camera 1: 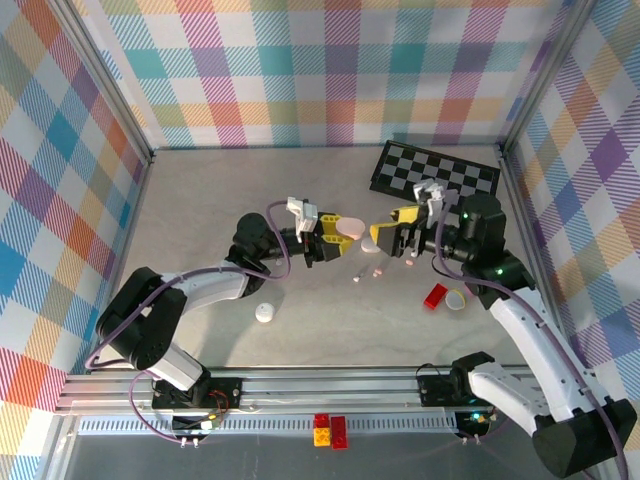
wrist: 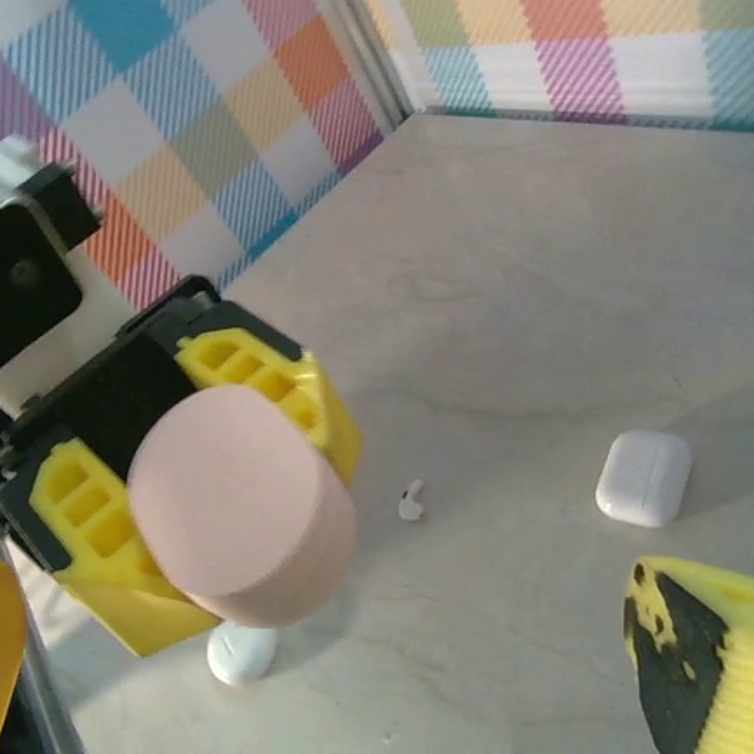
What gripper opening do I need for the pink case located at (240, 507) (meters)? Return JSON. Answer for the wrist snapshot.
{"result_m": 0.039}
